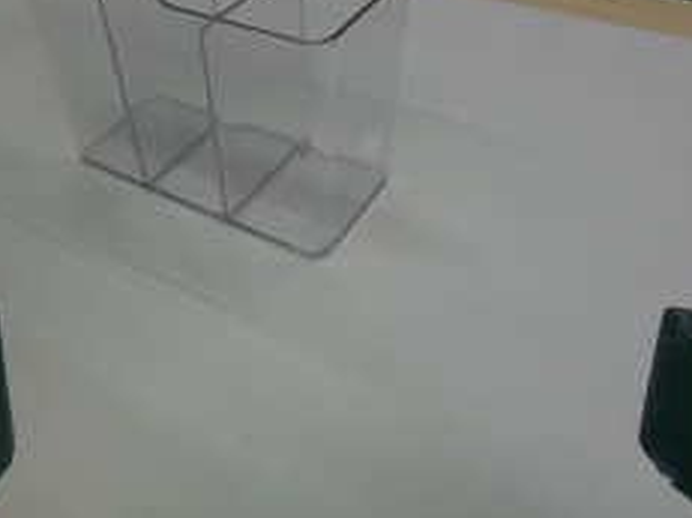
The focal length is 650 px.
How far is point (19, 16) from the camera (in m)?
0.39
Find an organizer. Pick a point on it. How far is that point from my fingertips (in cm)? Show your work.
Where the fingertips would meet: pixel (313, 327), depth ≈ 11.2 cm
Organizer: pixel (223, 34), depth ≈ 19.3 cm
Ahead = object depth − fingertip depth = 19.3 − 11.2 = 8.1 cm
Right of the fingertips ≈ -2.0 cm
Down from the fingertips ≈ -8.2 cm
Distance = √(ahead² + right² + down²) = √(8.1² + (-2.0)² + (-8.2)²) = 11.7 cm
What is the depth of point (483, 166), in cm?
27.3
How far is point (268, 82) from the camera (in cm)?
19.5
